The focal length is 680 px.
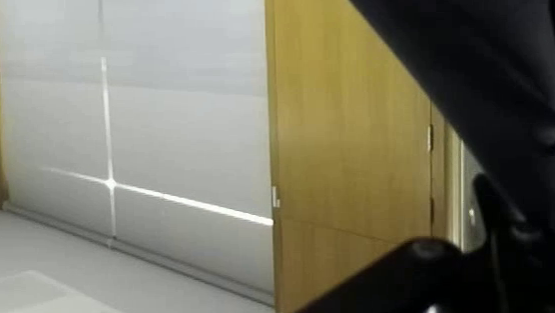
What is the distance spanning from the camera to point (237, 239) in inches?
152.31

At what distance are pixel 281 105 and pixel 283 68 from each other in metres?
0.179

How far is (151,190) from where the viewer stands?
14.585 feet

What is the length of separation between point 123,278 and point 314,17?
211.7 cm

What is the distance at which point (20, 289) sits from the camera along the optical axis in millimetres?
2840

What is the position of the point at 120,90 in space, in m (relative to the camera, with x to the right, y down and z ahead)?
(-0.974, -0.429, 4.567)

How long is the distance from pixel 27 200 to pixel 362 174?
142.44 inches

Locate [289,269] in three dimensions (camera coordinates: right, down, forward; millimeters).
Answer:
(75, 548, 3414)

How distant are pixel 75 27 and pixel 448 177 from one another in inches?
124.09

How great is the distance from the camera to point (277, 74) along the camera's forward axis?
3.303m

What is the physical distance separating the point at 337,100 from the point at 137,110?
1.819 meters

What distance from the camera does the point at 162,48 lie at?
4.161m

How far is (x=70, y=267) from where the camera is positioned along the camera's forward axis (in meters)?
4.602

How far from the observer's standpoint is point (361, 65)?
288.9 centimetres

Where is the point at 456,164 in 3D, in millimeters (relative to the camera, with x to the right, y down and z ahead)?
(702, 32, 2604)

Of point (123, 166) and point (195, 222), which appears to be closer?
point (195, 222)

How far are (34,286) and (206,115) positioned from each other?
140.6cm

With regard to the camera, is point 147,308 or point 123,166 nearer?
point 147,308

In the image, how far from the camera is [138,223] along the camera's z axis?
15.156 feet

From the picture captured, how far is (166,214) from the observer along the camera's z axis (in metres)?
4.367
